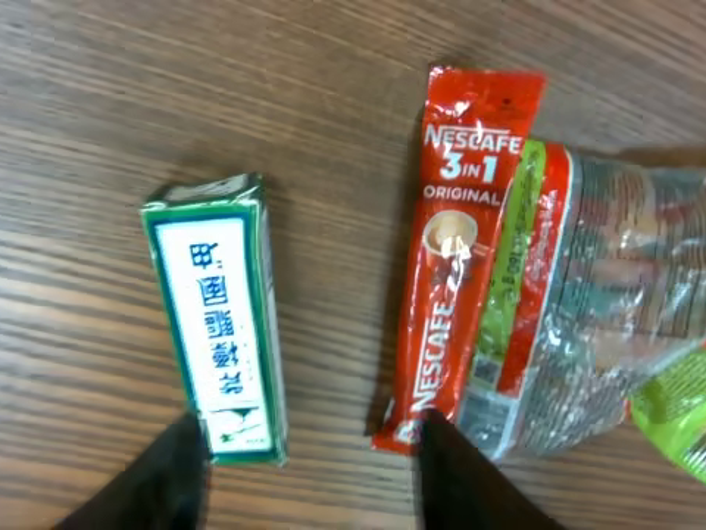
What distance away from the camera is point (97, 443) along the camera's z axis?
0.18 metres

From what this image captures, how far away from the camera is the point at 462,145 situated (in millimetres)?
156

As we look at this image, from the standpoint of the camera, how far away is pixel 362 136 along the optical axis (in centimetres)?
15.7

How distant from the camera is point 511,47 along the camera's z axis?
15.8cm

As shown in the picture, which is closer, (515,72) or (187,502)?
(187,502)

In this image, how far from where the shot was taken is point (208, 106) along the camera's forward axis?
140 millimetres

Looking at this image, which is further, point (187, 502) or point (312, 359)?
point (312, 359)

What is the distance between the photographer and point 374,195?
16.6cm

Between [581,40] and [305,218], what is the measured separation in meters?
0.11

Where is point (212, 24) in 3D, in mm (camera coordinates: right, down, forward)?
(-40, -68, 132)

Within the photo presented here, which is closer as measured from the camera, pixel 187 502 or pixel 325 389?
pixel 187 502

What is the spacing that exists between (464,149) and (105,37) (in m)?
0.11

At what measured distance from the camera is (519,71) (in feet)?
0.53

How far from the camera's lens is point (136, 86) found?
0.436 feet

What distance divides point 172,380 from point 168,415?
17 mm

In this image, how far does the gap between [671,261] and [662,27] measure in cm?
7.9

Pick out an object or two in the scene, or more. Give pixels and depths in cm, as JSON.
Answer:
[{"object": "red Nescafe sachet", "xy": [453, 252], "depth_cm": 16.9}]

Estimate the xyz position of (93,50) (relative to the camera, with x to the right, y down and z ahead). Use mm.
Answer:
(-72, -60, 126)
